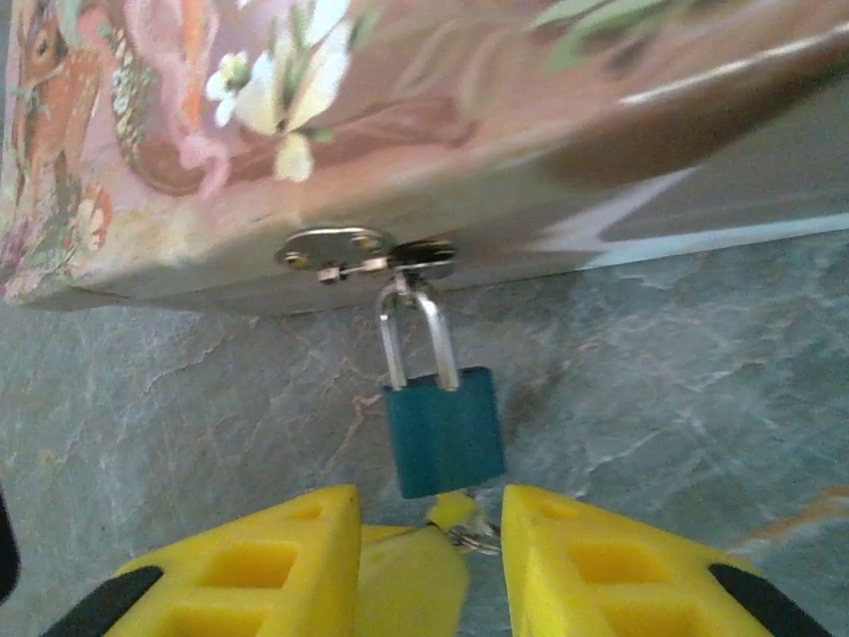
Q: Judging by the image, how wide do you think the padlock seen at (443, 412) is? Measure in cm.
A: around 2.4 centimetres
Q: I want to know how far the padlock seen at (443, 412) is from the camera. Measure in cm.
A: around 10.9 centimetres
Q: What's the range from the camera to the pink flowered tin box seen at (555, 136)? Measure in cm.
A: around 5.5 centimetres
